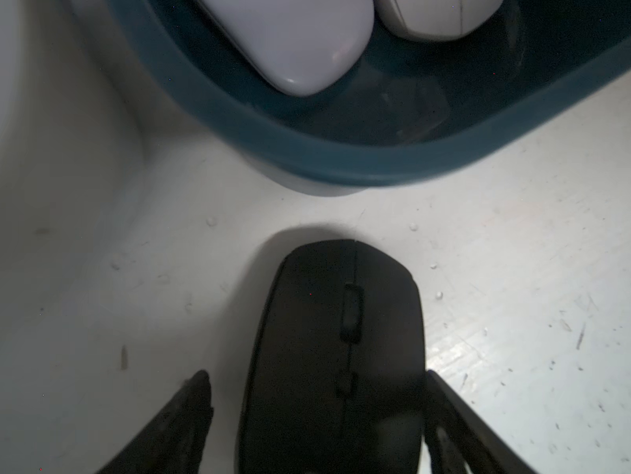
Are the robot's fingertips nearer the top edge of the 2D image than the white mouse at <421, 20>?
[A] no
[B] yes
A

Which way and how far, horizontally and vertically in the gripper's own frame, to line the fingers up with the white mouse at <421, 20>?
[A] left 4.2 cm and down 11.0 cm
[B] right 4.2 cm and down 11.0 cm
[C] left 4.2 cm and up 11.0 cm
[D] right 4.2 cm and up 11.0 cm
D

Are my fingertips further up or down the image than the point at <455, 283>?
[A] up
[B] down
B

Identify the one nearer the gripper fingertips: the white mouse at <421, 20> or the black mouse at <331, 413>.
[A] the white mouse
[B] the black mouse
B

